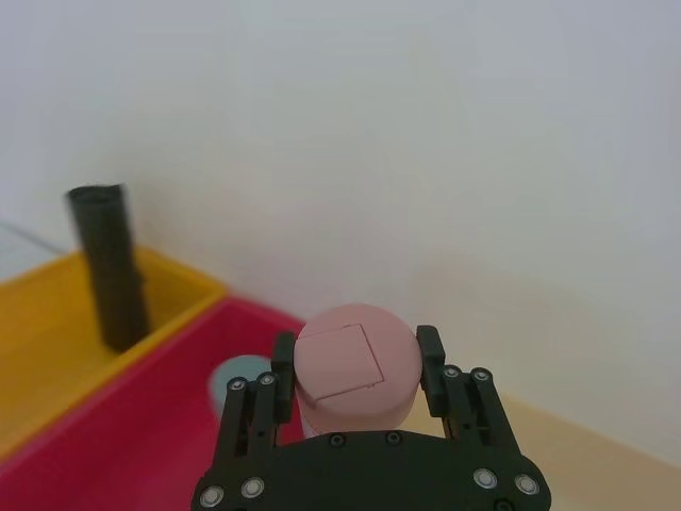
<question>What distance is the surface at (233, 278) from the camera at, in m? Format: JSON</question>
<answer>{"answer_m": 0.412}</answer>
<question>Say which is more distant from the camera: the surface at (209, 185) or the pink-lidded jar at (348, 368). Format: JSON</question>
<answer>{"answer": "surface at (209, 185)"}</answer>
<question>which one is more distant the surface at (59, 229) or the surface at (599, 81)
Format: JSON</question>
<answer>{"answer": "surface at (59, 229)"}</answer>
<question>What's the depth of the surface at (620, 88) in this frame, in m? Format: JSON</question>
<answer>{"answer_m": 0.202}</answer>
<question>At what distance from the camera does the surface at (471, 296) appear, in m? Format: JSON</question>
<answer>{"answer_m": 0.299}</answer>
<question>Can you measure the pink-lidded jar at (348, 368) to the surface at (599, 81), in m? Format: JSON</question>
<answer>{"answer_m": 0.186}</answer>
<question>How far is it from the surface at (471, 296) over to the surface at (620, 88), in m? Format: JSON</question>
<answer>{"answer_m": 0.153}</answer>
